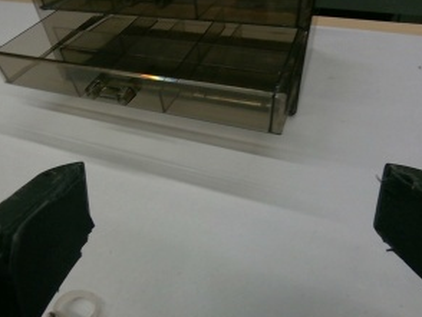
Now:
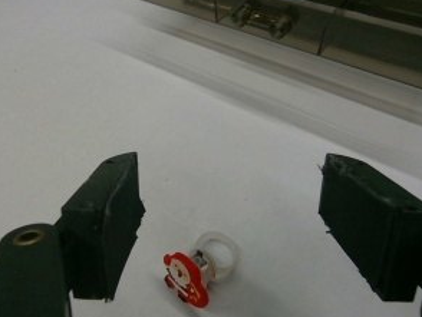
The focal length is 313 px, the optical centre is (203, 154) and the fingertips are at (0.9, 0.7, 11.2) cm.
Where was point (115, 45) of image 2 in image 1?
out of view
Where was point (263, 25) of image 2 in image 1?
[111, 95]
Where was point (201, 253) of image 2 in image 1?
[54, 314]
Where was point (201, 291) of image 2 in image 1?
out of view
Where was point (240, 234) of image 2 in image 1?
[102, 287]
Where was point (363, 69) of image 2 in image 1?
[201, 119]
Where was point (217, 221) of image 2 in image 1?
[83, 279]
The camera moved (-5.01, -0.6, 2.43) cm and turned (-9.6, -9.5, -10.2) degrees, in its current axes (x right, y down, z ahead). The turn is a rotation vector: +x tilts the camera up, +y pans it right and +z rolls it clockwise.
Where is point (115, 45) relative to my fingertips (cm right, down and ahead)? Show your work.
Same point in image 1: out of view, so can't triangulate
Depth by eye ≈ 26.1 cm
Right of the camera = (x - centre x) * depth / focal length = (115 - 203) * 26.1 / 313 = -7.3 cm
Down from the camera = (y - centre y) * depth / focal length = (45 - 154) * 26.1 / 313 = -9.1 cm
From the fingertips = (right, down, depth) - fingertips = (-7.3, -9.1, 26.1) - (0.9, 0.7, 11.2) = (-8.2, -9.8, 14.9) cm
Between the fingers? no
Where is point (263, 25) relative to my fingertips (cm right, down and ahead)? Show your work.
Same point in image 1: (111, 95)
Lens distortion: small
With the camera's turn undone = (111, 95) rotated by (9.6, 9.5, 10.2) degrees = (179, 30)
Shift in x = 179 - 263 = -84 px
Pixels from centre = 179 - 203 = -24 px
Depth = (focal length * move right - pixels from centre * move ahead) / shift = (313 * (-5.01) - (-24) * 2.43) / (-84) = (-1568.13 - (-58.32)) / (-84) = -1509.81 / (-84) = 18.0 cm
Right of the camera = (x - centre x) * depth / focal length = (263 - 203) * 18.0 / 313 = 3.5 cm
Down from the camera = (y - centre y) * depth / focal length = (25 - 154) * 18.0 / 313 = -7.4 cm
From the fingertips = (right, down, depth) - fingertips = (3.5, -7.4, 18.0) - (0.9, 0.7, 11.2) = (2.6, -8.1, 6.8) cm
Between the fingers? no
